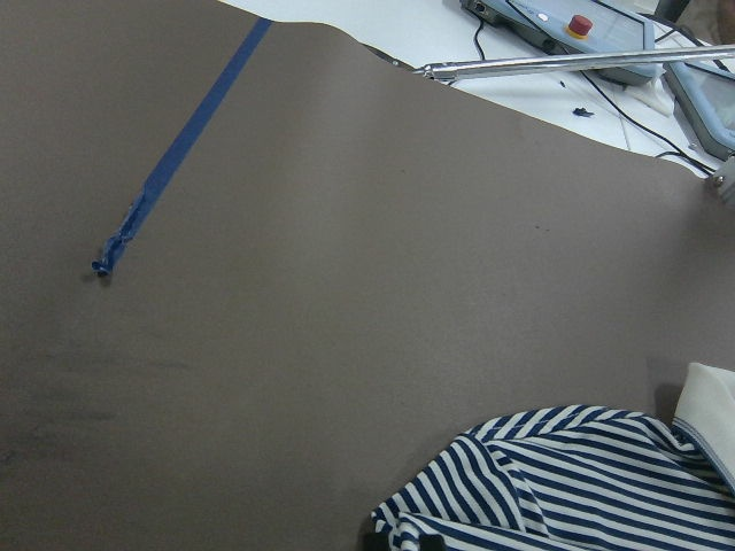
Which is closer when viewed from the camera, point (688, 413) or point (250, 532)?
point (250, 532)

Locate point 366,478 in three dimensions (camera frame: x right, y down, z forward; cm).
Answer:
(0.0, 7.7, 20.7)

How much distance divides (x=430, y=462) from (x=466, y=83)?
0.527m

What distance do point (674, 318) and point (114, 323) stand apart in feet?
0.993

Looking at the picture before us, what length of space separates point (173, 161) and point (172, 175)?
11mm

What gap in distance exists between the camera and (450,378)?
24.6cm

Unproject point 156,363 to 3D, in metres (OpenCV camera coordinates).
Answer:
(-0.083, 0.033, 0.211)

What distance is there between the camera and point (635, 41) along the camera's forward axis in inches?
30.96

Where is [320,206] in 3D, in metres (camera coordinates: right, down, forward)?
(-0.026, -0.039, 0.289)

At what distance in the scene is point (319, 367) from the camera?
0.230 meters

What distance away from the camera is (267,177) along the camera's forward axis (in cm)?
29.0

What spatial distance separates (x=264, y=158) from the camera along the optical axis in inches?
11.75

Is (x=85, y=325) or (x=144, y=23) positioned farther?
(x=144, y=23)

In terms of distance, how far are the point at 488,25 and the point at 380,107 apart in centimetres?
48.8

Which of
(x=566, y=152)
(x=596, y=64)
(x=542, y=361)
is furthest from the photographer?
(x=596, y=64)

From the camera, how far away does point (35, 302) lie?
211mm

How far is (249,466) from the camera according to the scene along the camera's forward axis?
0.198 m

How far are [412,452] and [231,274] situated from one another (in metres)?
0.113

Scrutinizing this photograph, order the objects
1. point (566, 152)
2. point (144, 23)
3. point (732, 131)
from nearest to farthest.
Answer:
point (144, 23) → point (566, 152) → point (732, 131)

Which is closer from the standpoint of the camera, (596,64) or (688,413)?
(688,413)

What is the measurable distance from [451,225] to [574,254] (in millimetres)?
81

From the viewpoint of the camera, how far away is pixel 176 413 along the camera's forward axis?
0.201 meters

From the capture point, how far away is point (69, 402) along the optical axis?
0.193 metres
